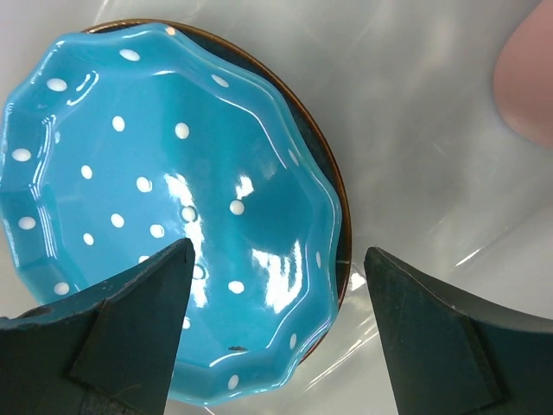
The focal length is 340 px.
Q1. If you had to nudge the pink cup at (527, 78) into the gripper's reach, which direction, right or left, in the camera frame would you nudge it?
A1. Left

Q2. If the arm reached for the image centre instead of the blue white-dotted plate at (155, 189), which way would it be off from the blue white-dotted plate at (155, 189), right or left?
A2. Right

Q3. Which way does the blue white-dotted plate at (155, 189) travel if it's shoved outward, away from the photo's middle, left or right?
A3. Left

